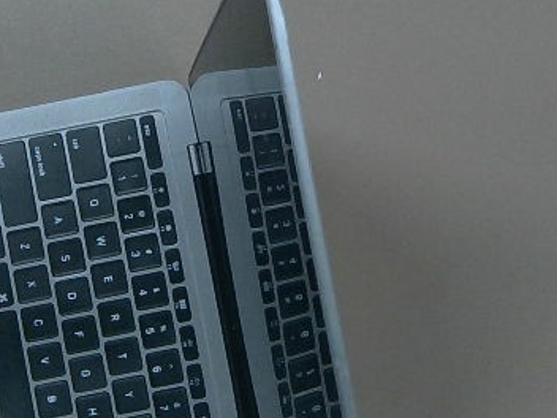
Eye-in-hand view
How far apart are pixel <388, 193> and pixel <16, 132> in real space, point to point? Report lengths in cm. 18.6 centimetres
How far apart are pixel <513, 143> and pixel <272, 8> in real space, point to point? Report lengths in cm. 24.7 centimetres
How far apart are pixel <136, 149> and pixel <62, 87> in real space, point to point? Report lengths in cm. 5.3 centimetres
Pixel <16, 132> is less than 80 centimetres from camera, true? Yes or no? yes
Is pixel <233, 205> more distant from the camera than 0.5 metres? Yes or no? no
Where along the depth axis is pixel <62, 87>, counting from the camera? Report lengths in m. 0.366 metres
